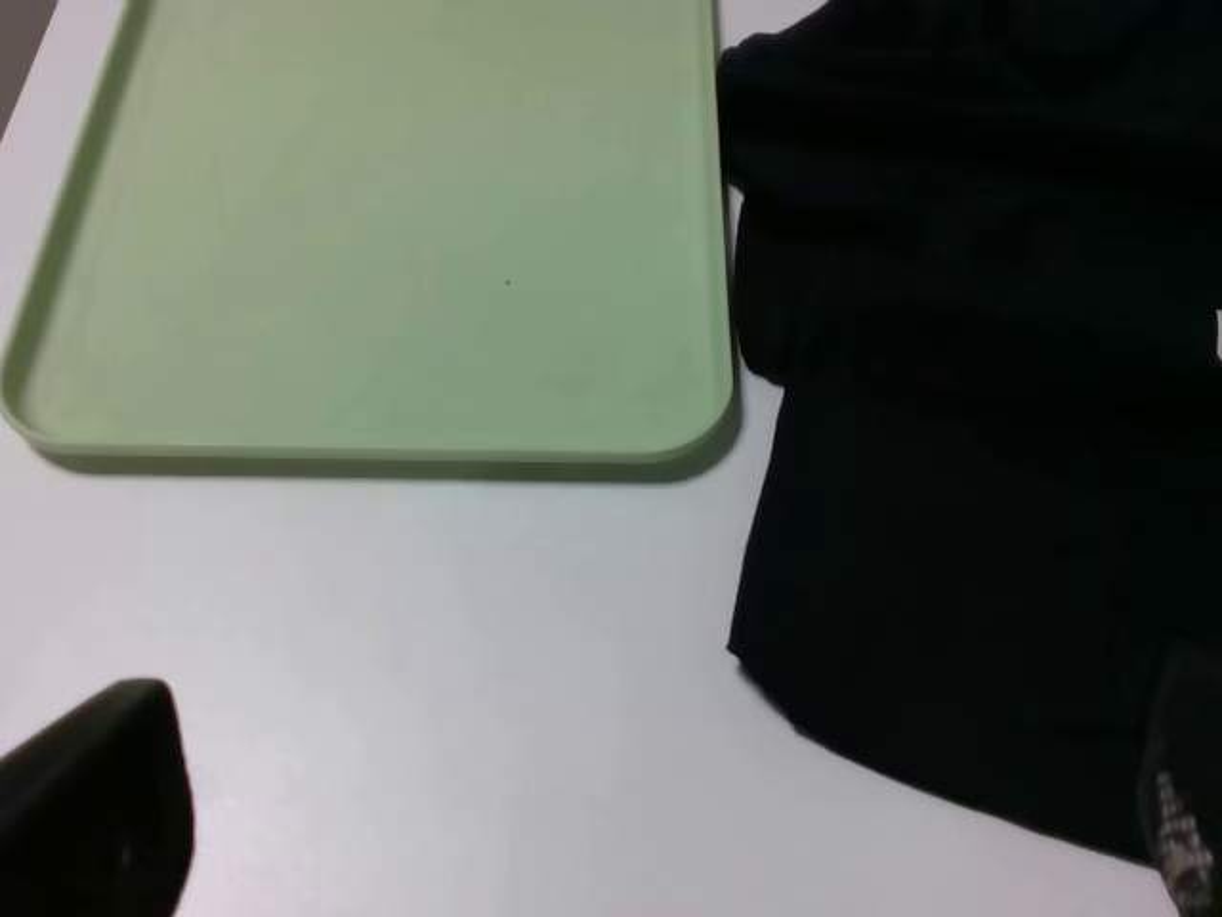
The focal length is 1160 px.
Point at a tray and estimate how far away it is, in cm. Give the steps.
Location: (384, 249)
Edge pixels: (44, 240), (726, 240)
Apparent span = 726 - 44 = 682 px
Real span ≈ 25.6 cm
Distance from the camera = focal length × real span / apparent span = 1160 × 25.6 / 682 = 43.5 cm
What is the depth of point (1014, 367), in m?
0.414
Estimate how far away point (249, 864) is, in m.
0.324
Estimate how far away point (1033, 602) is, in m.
0.369
